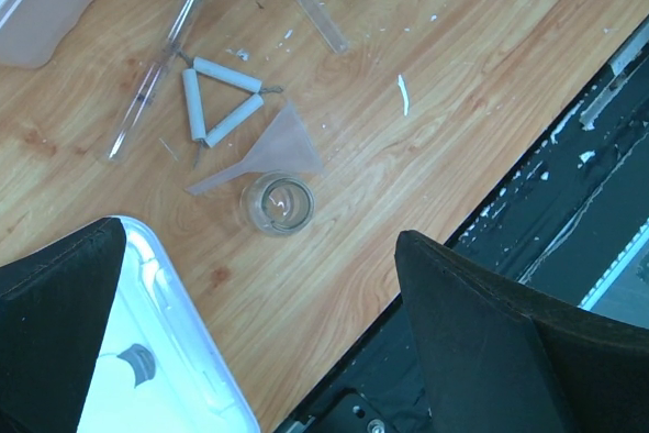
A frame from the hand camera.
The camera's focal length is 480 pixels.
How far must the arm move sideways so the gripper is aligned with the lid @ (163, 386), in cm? 7.2 cm left.
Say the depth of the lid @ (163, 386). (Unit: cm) 35.2 cm.
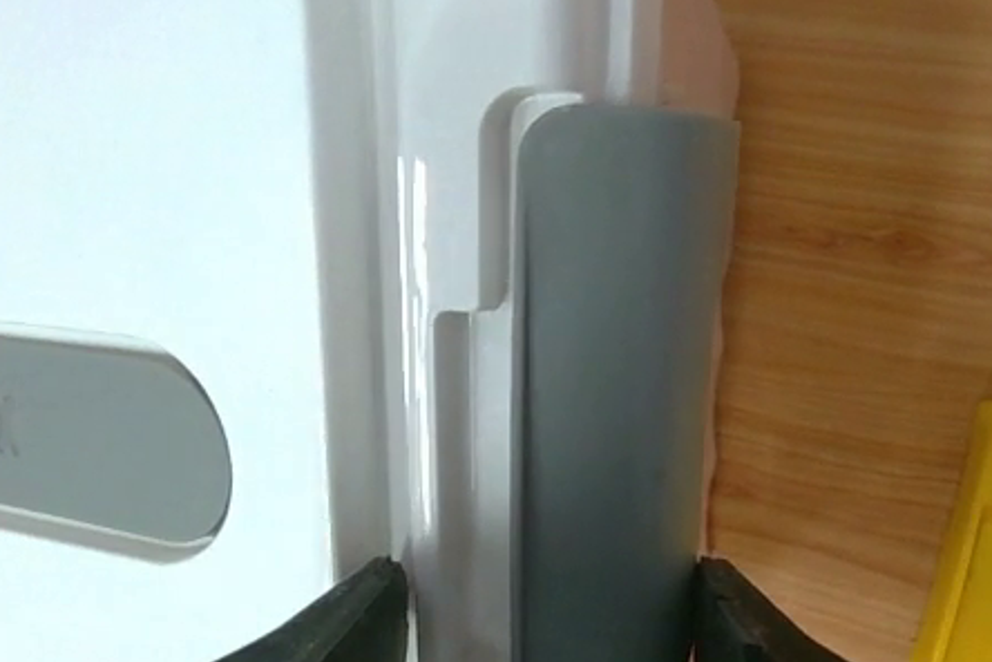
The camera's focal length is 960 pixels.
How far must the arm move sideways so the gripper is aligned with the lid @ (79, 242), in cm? 7.3 cm left.
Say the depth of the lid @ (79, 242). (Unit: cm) 14.7 cm.
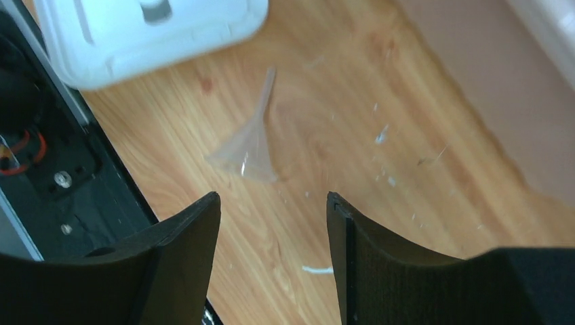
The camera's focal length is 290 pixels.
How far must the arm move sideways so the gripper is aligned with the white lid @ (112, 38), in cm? 16.6 cm left.
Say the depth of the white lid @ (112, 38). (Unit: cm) 28.7 cm.
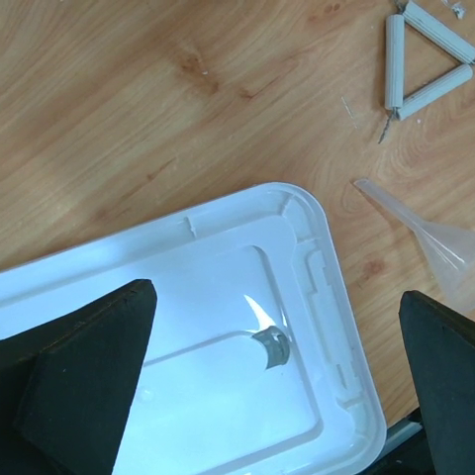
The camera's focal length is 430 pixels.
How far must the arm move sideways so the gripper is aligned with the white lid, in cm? 2.7 cm left.
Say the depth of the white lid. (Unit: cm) 27.1 cm.
